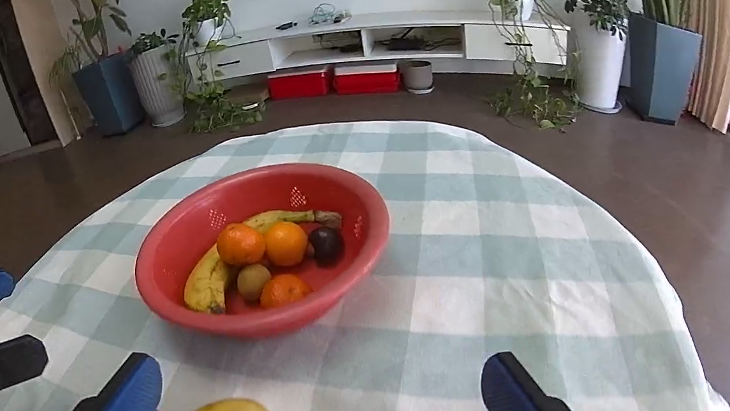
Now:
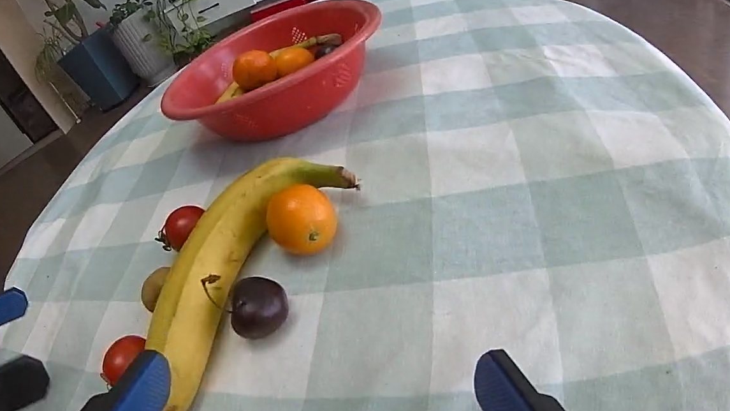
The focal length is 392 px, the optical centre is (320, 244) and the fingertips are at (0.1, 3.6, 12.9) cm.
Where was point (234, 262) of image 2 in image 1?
out of view
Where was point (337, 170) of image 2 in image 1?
out of view
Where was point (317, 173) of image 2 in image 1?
out of view
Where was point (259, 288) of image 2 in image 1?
out of view
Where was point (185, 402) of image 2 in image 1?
out of view
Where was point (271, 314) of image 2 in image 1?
out of view
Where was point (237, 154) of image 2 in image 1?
[207, 339]
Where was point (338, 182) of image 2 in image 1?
out of view
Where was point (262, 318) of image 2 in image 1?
out of view
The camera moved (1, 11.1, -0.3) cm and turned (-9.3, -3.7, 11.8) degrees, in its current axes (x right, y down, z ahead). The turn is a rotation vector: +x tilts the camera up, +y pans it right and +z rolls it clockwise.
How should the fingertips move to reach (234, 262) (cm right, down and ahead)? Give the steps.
In image 1: out of view, so can't triangulate
Estimated depth ≈ 20.3 cm
Right of the camera = (x - centre x) * depth / focal length = (234 - 320) * 20.3 / 392 = -4.5 cm
Down from the camera = (y - centre y) * depth / focal length = (262 - 244) * 20.3 / 392 = 0.9 cm
From the fingertips = (right, down, depth) - fingertips = (-4.5, 0.9, 20.3) - (0.1, 3.6, 12.9) = (-4.6, -2.7, 7.4) cm
Between the fingers? no
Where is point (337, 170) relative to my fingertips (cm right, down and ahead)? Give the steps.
In image 1: out of view, so can't triangulate
Estimated depth ≈ 21.1 cm
Right of the camera = (x - centre x) * depth / focal length = (337 - 320) * 21.1 / 392 = 0.9 cm
Down from the camera = (y - centre y) * depth / focal length = (170 - 244) * 21.1 / 392 = -4.0 cm
From the fingertips = (right, down, depth) - fingertips = (0.9, -4.0, 21.1) - (0.1, 3.6, 12.9) = (0.8, -7.6, 8.2) cm
Between the fingers? no
